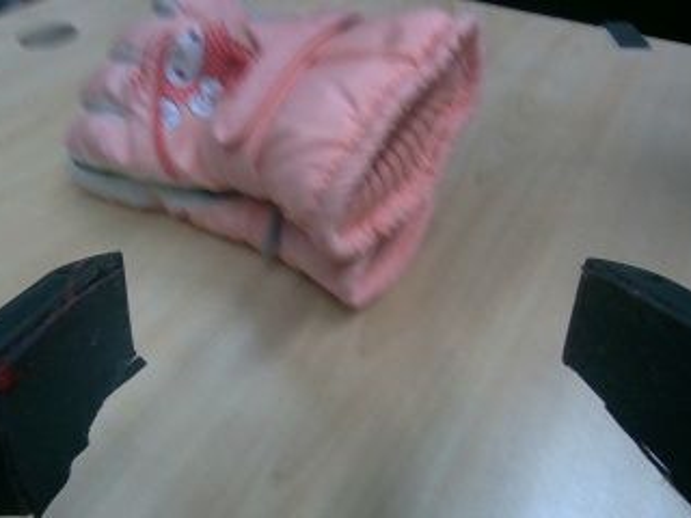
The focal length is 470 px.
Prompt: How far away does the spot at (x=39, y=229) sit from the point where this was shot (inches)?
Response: 9.2 inches

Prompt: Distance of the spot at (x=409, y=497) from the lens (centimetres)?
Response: 15.7 centimetres

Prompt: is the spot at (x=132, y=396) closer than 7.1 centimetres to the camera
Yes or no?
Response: no

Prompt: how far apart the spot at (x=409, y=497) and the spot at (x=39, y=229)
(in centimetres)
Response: 21.8 centimetres

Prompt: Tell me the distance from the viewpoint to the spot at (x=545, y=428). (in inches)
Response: 6.9 inches

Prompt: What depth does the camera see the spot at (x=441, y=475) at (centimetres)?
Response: 16.2 centimetres

